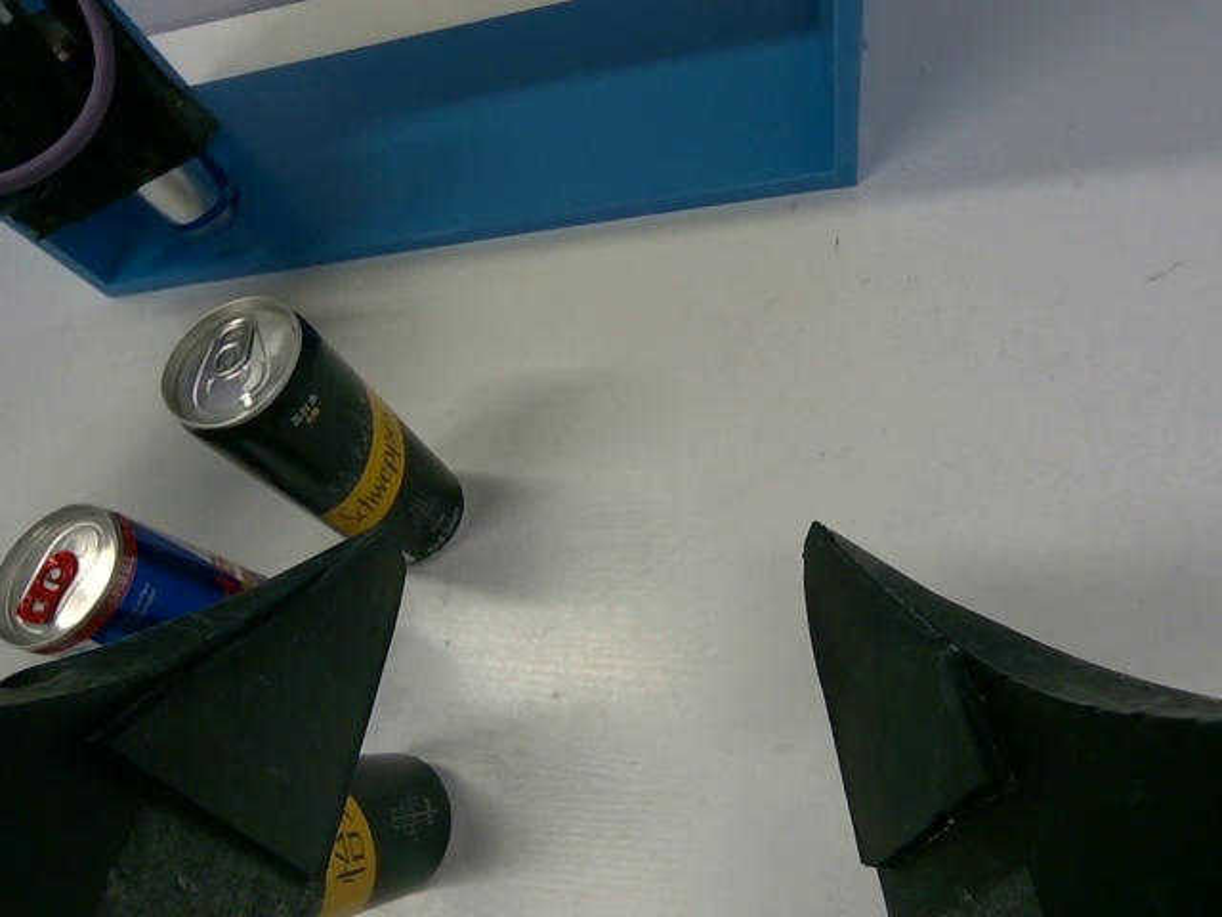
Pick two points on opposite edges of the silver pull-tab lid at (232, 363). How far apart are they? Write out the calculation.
Physical size ≈ 5.2 cm
Opposite edges: (179, 417), (287, 309)
Size in pixels = sqrt((287 - 179)^2 + (417 - 309)^2) = 153 px
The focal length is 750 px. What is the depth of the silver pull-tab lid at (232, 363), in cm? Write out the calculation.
Distance from the camera = focal length * physical size / size in pixels = 750 * 5.2 / 153 = 25.5 cm
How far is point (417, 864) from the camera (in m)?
0.288
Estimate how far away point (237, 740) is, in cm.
8.8
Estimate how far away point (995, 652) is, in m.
0.084
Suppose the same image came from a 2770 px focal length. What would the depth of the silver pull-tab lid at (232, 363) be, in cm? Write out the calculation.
Distance from the camera = focal length * physical size / size in pixels = 2770 * 5.2 / 153 = 94.1 cm
